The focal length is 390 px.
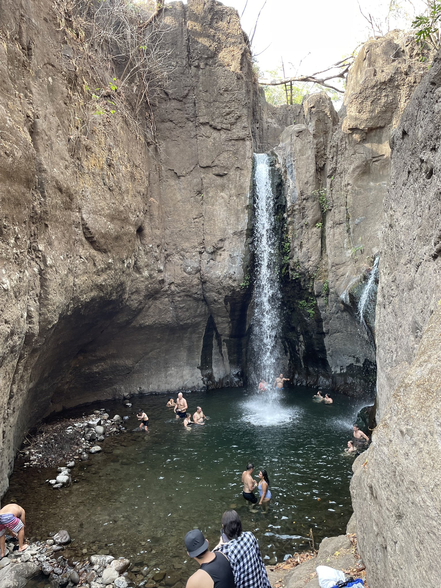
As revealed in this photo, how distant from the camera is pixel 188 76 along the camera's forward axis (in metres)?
15.9

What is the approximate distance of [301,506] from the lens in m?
7.51

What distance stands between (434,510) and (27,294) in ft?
24.2

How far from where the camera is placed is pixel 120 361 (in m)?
15.3

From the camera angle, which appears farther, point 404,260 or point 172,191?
point 172,191

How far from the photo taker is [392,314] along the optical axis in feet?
22.4

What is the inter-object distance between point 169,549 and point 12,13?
406 inches

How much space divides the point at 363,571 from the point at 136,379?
1266 cm

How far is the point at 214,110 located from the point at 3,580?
52.2ft

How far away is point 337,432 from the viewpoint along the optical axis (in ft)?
36.3

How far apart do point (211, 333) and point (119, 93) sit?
9.59m

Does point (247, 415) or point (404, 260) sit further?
point (247, 415)

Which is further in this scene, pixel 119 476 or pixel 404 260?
pixel 119 476

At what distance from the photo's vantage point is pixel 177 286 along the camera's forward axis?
1540 cm

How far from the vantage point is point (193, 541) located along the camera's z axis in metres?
3.04

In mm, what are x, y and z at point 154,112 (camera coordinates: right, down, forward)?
(-2645, -7290, 15695)

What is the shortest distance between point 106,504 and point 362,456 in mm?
5311

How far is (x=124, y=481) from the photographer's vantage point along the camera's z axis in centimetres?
878

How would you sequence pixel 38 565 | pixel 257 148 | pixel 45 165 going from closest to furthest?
pixel 38 565
pixel 45 165
pixel 257 148

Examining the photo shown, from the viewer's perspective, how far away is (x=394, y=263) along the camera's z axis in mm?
7066

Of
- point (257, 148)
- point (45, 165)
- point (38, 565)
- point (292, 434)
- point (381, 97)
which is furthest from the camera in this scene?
point (257, 148)

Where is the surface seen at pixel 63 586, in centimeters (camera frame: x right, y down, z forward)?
(-231, 431, 576)

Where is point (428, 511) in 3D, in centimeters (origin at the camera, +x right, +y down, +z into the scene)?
(131, 137, 246)
